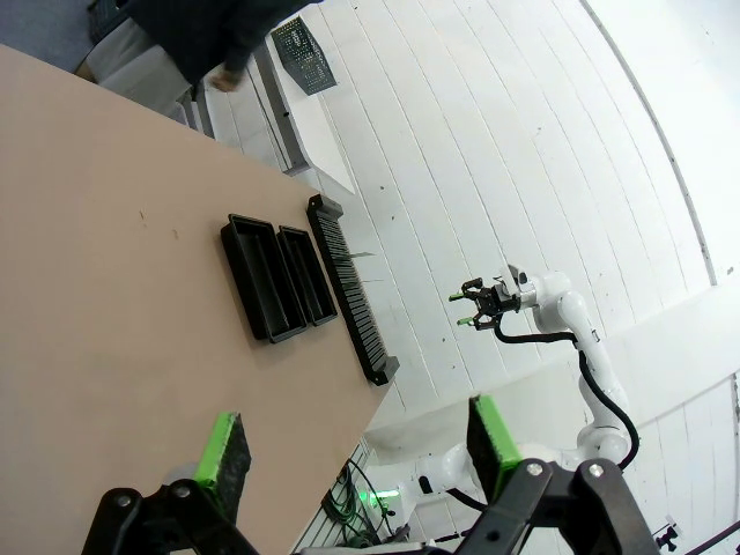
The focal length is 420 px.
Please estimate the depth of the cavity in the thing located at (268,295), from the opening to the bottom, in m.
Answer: 0.026
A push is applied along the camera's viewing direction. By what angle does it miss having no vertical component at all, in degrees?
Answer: 12
